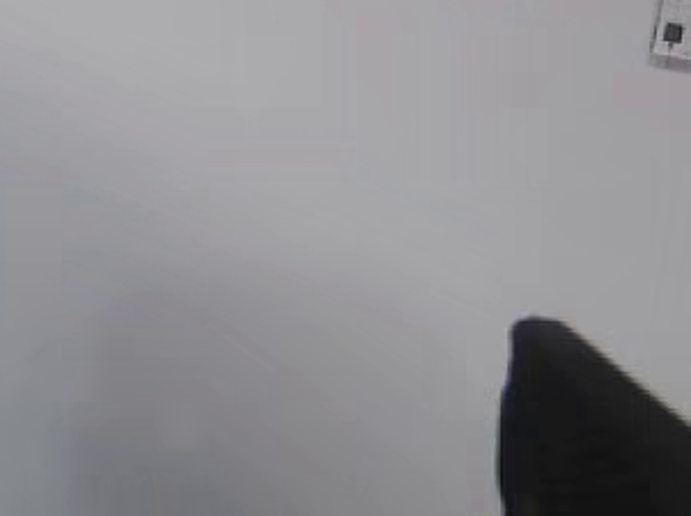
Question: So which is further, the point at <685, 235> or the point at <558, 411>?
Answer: The point at <685, 235>

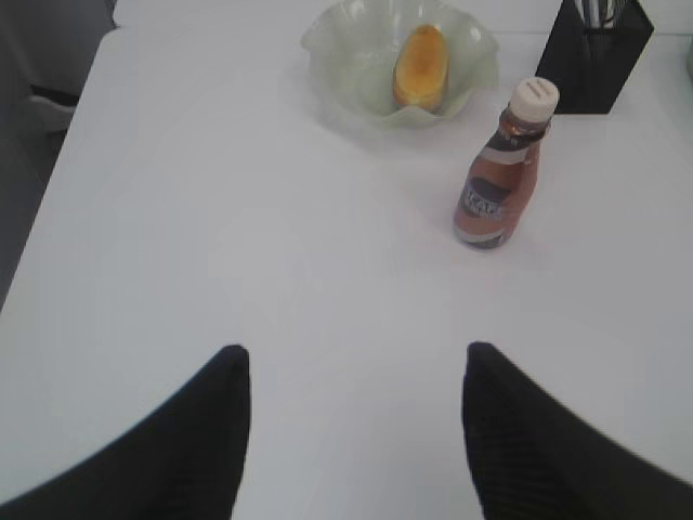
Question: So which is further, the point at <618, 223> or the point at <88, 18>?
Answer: The point at <88, 18>

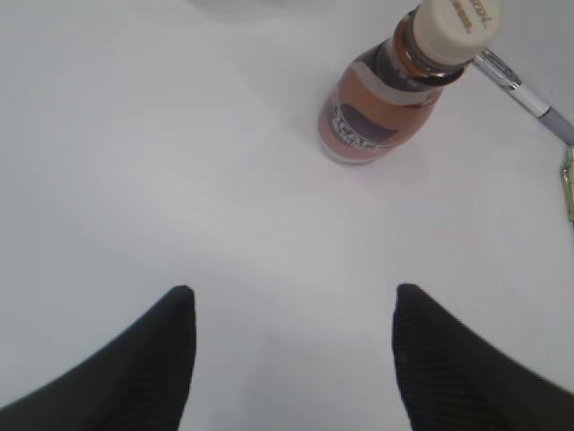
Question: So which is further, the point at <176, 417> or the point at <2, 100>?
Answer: The point at <2, 100>

